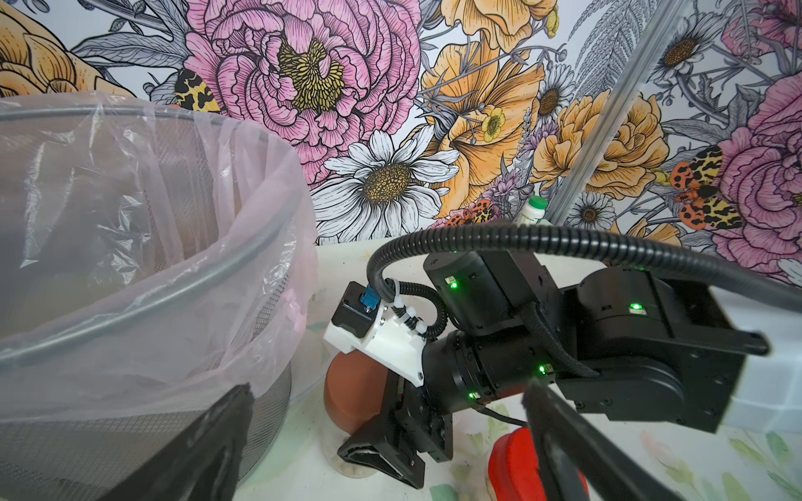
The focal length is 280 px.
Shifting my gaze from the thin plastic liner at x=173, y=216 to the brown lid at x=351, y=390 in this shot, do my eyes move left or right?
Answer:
Right.
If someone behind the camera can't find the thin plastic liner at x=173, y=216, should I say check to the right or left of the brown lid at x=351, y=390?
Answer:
Left.
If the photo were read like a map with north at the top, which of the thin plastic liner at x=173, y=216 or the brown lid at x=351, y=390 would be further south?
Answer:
The brown lid.
